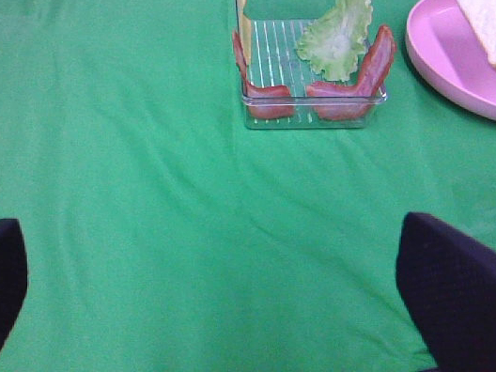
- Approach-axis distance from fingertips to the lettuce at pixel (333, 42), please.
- It's 41.9 cm.
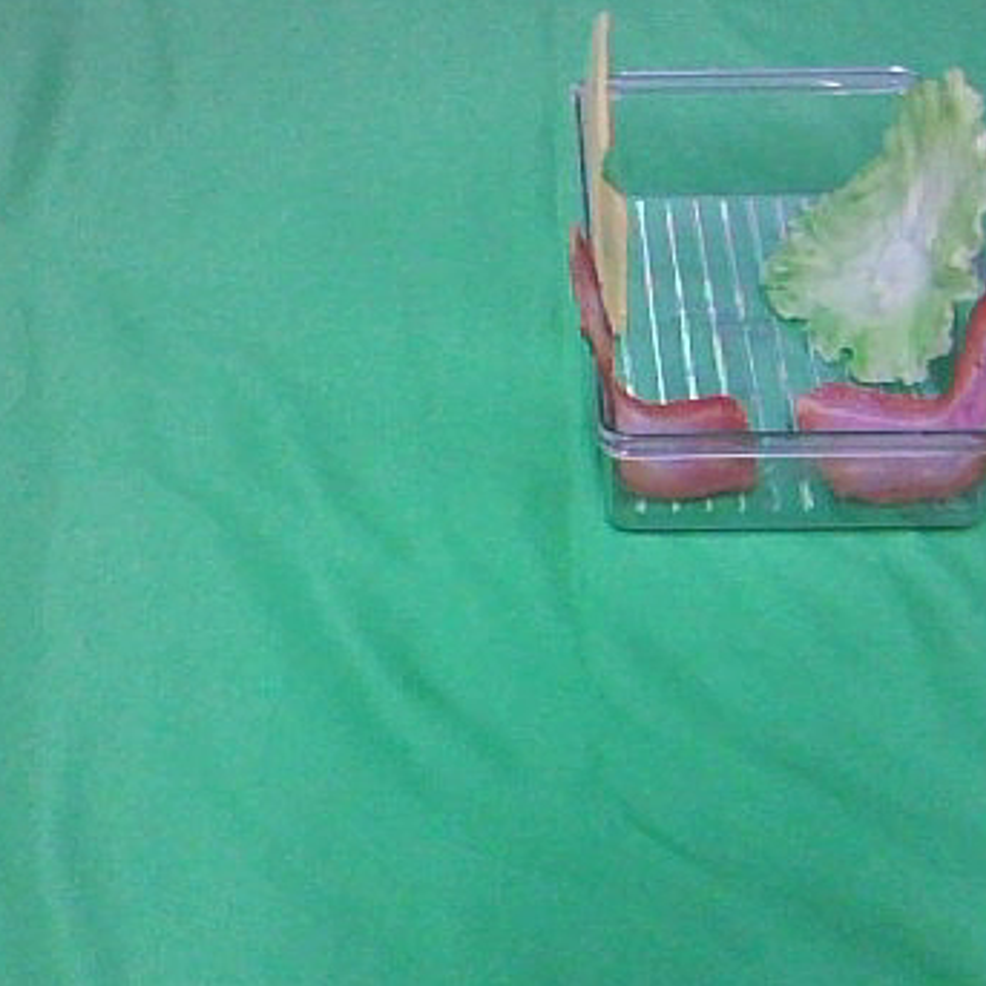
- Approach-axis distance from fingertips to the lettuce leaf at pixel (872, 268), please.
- It's 42.1 cm.
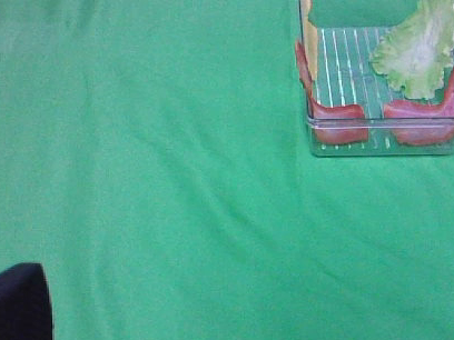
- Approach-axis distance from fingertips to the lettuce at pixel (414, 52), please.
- It's 42.0 cm.
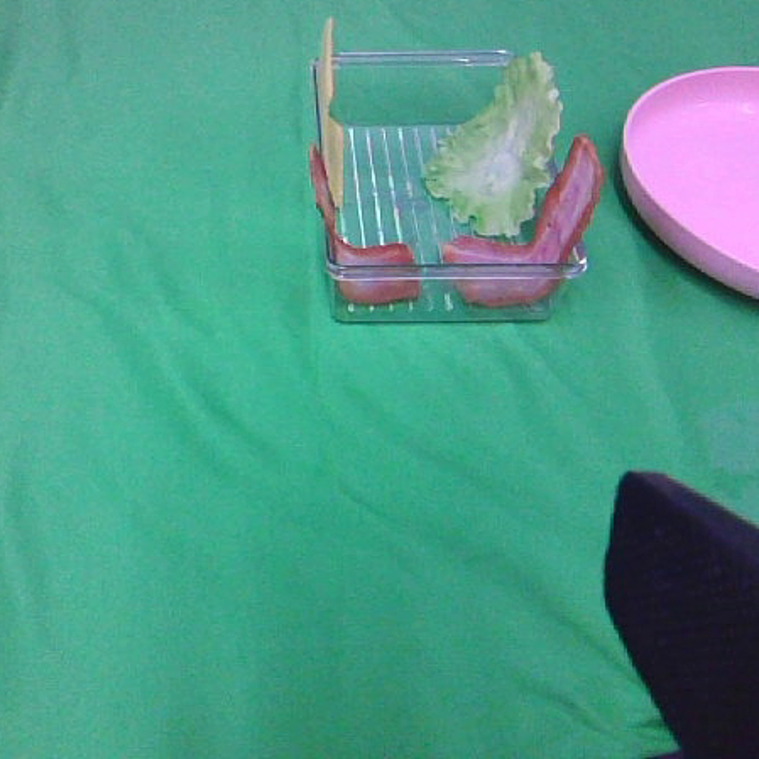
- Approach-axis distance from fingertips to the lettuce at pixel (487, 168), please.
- It's 42.1 cm.
